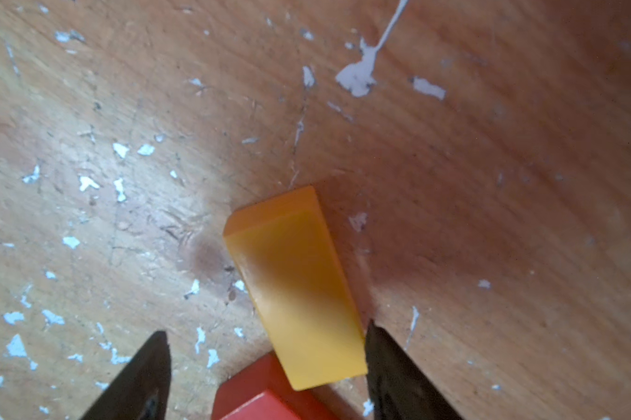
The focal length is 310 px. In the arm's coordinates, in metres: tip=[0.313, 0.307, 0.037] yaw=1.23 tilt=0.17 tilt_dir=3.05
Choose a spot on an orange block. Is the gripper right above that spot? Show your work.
Orange block: pixel (295, 287)
Going straight down, the gripper lands at: (272, 332)
Error right in the picture ≈ 0.007 m
Error up in the picture ≈ 0.016 m
Picture right, in the arm's axes = (cos(yaw), sin(yaw)) = (cos(1.23), sin(1.23)) = (0.334, 0.942)
Picture up, in the arm's axes = (-sin(yaw), cos(yaw)) = (-0.942, 0.334)
Move = error right × picture right + error up × picture up = 0.007 × (0.334, 0.942) + 0.016 × (-0.942, 0.334) = (-0.013, 0.012) m
Goal = tip + move = (0.313, 0.307) + (-0.013, 0.012) = (0.300, 0.319) m
Distance to move = √((-0.013)² + 0.012²) = 0.018 m
Lined up (within 0.02 m)? 0.018 < 0.02, so yes
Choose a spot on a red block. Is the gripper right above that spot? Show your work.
Red block: pixel (267, 413)
Going straight down, the gripper lands at: (272, 332)
Error right in the picture ≈ -0.002 m
Error up in the picture ≈ -0.035 m
Picture right, in the arm's axes = (cos(yaw), sin(yaw)) = (cos(1.23), sin(1.23)) = (0.334, 0.942)
Picture up, in the arm's axes = (-sin(yaw), cos(yaw)) = (-0.942, 0.334)
Move = error right × picture right + error up × picture up = -0.002 × (0.334, 0.942) + (-0.035) × (-0.942, 0.334) = (0.032, -0.014) m
Goal = tip + move = (0.313, 0.307) + (0.032, -0.014) = (0.345, 0.293) m
Distance to move = √(0.032² + (-0.014)²) = 0.035 m
Lined up (within 0.02 m)? 0.035 ≥ 0.02, so no
